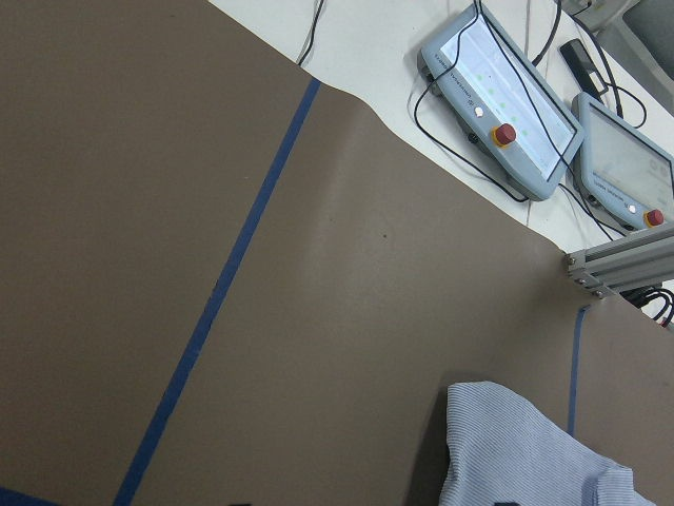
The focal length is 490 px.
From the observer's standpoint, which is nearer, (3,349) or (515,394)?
(3,349)

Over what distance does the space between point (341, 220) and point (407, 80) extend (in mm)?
360

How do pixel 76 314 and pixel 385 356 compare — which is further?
pixel 385 356

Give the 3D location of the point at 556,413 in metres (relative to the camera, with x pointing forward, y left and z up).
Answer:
(0.514, -0.230, -0.166)

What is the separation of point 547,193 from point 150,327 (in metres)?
0.63

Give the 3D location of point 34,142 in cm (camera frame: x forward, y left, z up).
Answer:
(33.2, 20.7, 7.7)

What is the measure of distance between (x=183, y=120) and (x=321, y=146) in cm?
12.6

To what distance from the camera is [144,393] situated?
0.32 meters

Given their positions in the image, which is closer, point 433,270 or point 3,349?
point 3,349

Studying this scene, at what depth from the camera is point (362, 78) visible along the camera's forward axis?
2.184 feet

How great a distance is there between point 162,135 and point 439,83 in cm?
45.9

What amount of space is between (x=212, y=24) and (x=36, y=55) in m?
0.15

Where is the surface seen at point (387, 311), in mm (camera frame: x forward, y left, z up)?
(441, -45, -50)

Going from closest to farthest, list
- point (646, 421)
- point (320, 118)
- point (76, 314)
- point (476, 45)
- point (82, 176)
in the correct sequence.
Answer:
point (76, 314) → point (82, 176) → point (320, 118) → point (646, 421) → point (476, 45)

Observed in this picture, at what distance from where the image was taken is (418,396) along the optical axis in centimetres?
43.2

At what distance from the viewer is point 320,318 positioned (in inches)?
15.93

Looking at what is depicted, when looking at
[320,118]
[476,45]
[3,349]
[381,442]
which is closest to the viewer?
[3,349]

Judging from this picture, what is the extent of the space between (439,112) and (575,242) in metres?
0.32

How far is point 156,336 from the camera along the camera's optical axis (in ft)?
1.10

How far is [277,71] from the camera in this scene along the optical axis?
45.6 centimetres

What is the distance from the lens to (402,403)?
0.42 meters

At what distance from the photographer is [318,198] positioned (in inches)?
17.26

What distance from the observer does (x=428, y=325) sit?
1.510 feet
